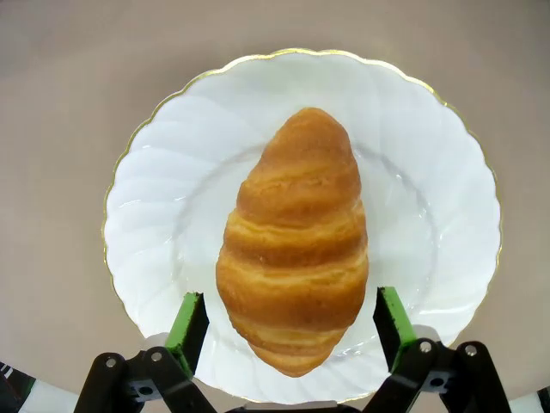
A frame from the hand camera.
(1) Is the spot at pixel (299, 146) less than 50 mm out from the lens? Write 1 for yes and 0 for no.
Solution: 0
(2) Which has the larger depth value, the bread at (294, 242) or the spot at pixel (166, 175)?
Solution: The spot at pixel (166, 175) lies farther out.
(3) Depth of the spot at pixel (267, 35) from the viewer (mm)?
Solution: I'd say 123 mm.
